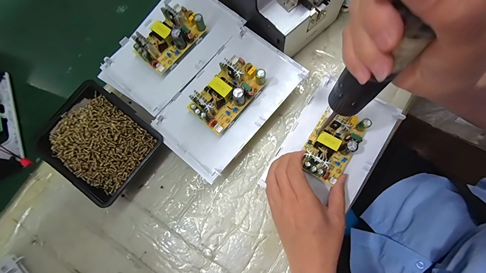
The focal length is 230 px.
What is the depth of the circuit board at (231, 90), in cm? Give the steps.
Edge pixels: (252, 64), (201, 120)
True size ≈ 10.0 cm
Size in pixels = √((252 - 201)² + (120 - 64)²) = 76 px
Distance = focal length · true size / size in pixels = 230 · 10.0 / 76 = 30.3 cm
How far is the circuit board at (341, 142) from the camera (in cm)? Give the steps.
Edge pixels: (356, 115), (318, 178)
True size ≈ 9.9 cm
Size in pixels = √((356 - 318)² + (178 - 115)²) = 74 px
Distance = focal length · true size / size in pixels = 230 · 9.9 / 74 = 30.8 cm
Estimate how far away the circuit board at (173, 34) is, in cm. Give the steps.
Edge pixels: (148, 63), (199, 13)
True size ≈ 10.3 cm
Size in pixels = √((199 - 148)² + (63 - 13)²) = 71 px
Distance = focal length · true size / size in pixels = 230 · 10.3 / 71 = 33.4 cm
